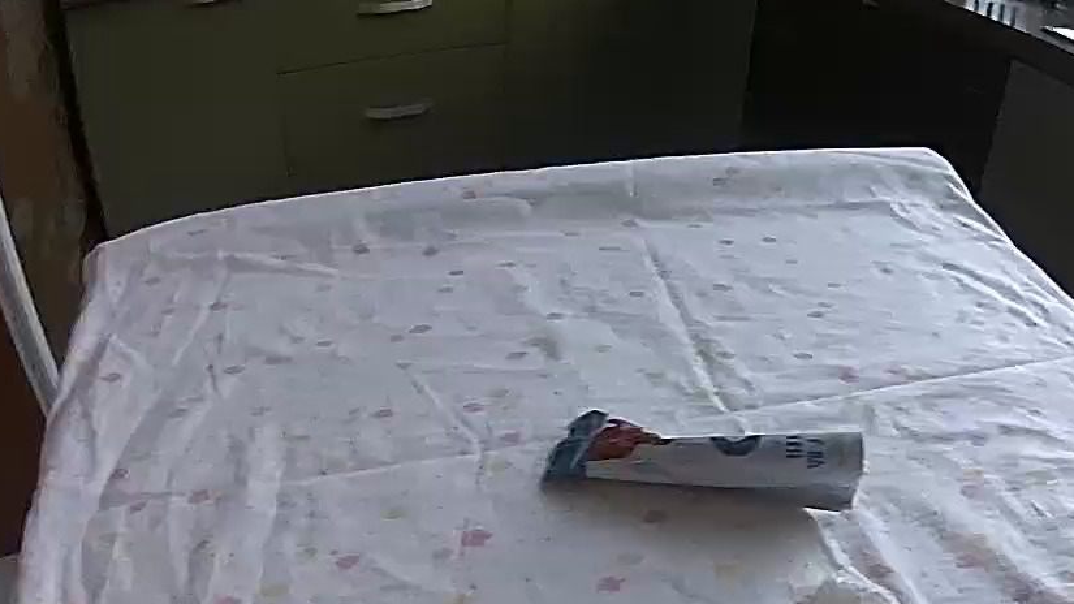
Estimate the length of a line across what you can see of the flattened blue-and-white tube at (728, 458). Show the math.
Actual size ≈ 12.3 cm
Endpoints: (556, 443), (862, 471)
Apparent size = √((862 - 556)² + (471 - 443)²) = 307 px
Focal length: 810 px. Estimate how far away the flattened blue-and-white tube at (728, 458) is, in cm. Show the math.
Distance = focal length × actual size / apparent size = 810 × 12.3 / 307 = 32.5 cm
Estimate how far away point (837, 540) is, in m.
0.31
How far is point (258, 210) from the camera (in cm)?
43.9
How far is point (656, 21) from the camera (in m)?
1.55
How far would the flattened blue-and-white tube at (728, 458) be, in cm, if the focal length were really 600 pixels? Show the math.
Distance = focal length × actual size / apparent size = 600 × 12.3 / 307 = 24.0 cm
